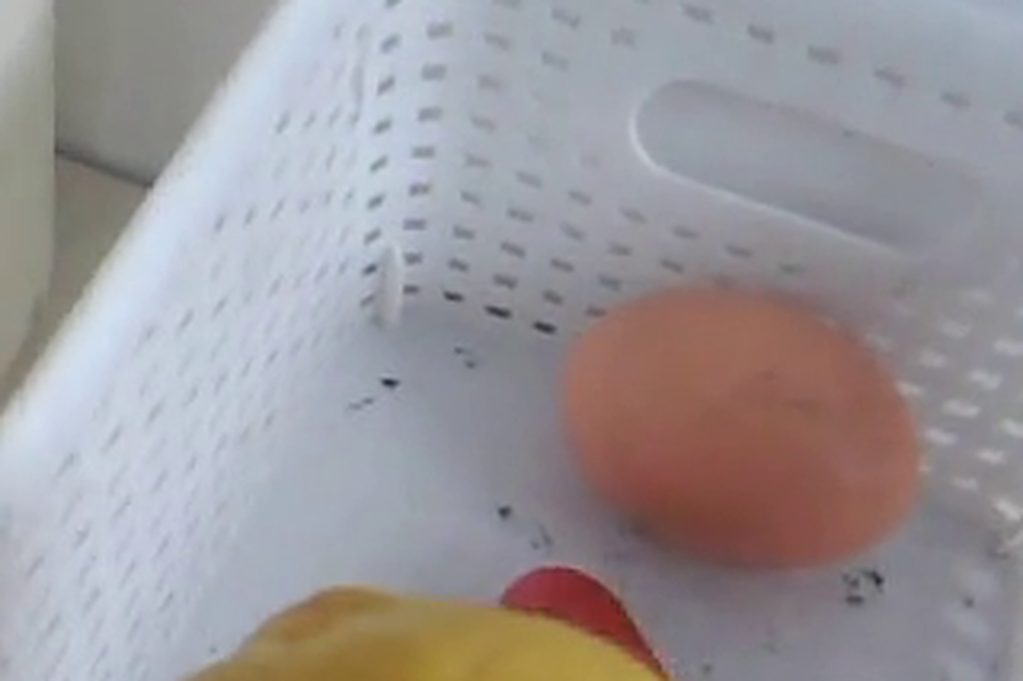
Starting from the middle of the photo, should the arm slide left or right to avoid the brown egg near x=740, y=423? Answer: Left.
Does dragging the brown egg near x=740, y=423 rightward take it away from the middle of the image? Answer: Yes.
